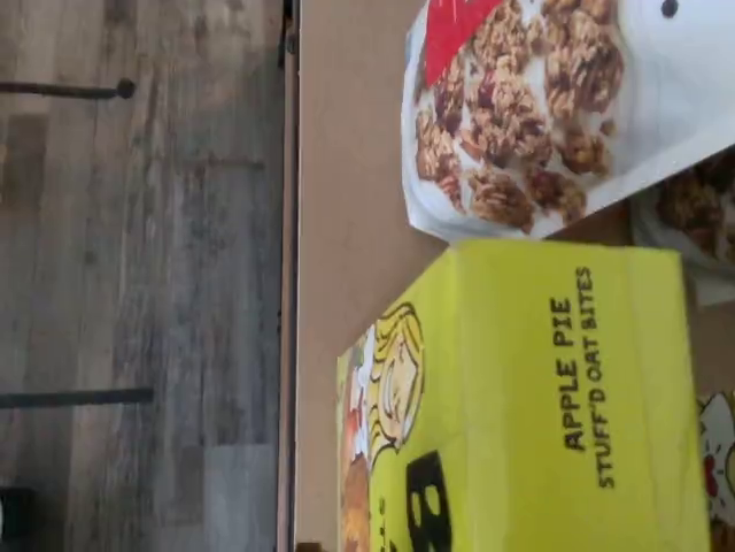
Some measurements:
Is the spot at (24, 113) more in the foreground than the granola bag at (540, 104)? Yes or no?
No

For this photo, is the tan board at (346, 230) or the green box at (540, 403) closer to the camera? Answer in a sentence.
The tan board at (346, 230) and the green box at (540, 403) differ in depth, and the closer of them is the green box.

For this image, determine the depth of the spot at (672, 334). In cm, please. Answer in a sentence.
The spot at (672, 334) lies at roughly 14 cm from the camera.

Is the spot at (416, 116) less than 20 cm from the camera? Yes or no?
No

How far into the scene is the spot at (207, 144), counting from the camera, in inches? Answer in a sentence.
Looking through the camera, the spot at (207, 144) is about 42 in away.

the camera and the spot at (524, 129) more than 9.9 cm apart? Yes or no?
Yes

